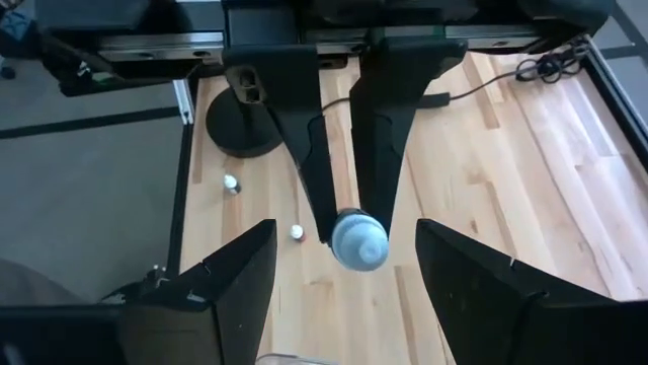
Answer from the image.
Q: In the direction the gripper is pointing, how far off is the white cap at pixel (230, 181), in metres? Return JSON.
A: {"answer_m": 0.38}
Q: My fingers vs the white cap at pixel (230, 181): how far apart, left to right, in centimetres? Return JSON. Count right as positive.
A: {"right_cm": -16}
